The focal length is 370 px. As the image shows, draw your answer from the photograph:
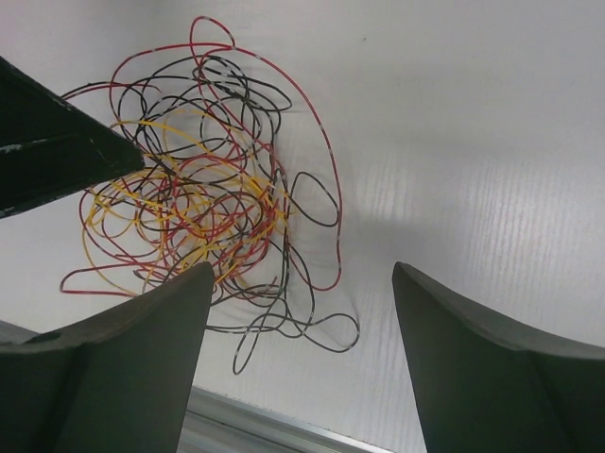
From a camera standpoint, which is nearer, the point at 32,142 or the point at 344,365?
the point at 32,142

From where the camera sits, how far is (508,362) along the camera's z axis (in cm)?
6.6

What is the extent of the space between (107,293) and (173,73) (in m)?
0.196

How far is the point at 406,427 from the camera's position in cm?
25.4

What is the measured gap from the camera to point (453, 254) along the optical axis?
239 mm

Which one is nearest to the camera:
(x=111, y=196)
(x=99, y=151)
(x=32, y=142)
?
(x=32, y=142)

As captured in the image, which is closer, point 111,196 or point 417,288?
point 417,288

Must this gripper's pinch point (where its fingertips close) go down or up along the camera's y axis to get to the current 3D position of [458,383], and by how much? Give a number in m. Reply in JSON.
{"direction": "down", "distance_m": 0.020}

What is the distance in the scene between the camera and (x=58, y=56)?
1.064 ft

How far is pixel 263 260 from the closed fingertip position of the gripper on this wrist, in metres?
0.131

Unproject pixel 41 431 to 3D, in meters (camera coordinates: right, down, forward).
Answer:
(-0.043, 0.033, 0.058)

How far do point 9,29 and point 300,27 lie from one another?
0.285 m

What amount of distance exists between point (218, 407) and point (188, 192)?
17.4cm

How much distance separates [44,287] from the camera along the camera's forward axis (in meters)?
0.342

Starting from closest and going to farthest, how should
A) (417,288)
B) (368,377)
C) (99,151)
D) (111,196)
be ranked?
(417,288), (99,151), (368,377), (111,196)

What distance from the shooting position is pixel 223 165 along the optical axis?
281 millimetres

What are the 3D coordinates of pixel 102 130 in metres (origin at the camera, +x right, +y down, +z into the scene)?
(-0.103, -0.048, 0.183)

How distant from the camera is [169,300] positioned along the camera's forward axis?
0.103 m

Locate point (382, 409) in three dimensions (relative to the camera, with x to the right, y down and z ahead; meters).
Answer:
(0.053, 0.129, 0.258)

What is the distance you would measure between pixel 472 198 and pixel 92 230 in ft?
1.011

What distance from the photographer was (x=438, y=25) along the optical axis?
9.28 inches

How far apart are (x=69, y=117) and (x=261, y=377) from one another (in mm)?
215

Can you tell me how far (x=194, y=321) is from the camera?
12.6cm

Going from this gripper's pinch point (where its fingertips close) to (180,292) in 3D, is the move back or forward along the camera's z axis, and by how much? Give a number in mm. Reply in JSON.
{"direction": "back", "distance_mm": 38}

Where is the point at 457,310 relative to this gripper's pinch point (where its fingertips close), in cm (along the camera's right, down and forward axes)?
(4.0, 0.4, -5.4)

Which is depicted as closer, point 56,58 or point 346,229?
point 346,229
